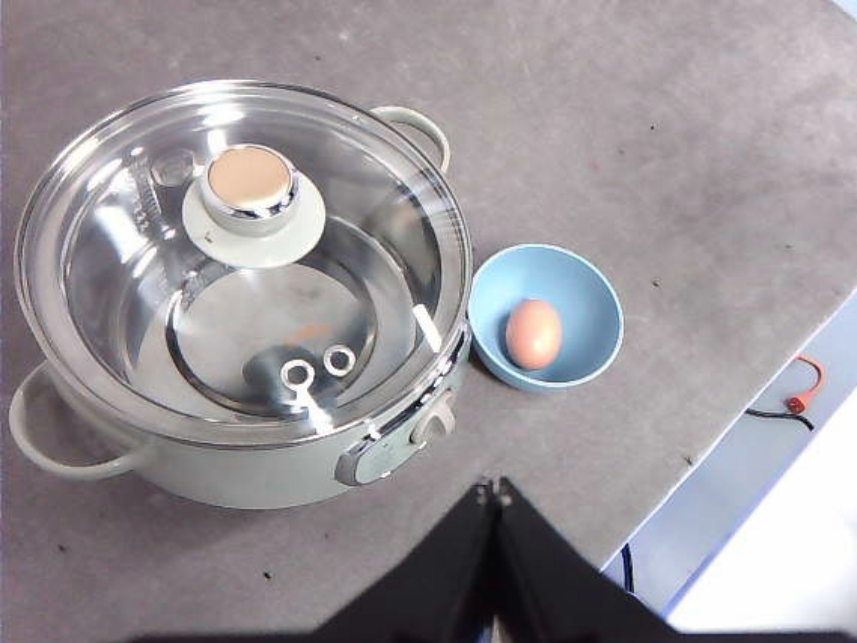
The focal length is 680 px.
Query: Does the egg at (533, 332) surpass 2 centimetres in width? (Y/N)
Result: Y.
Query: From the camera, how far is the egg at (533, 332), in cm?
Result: Around 52 centimetres.
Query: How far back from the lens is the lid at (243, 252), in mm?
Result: Around 353 millimetres.
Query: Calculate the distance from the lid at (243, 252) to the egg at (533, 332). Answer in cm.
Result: Around 23 centimetres.
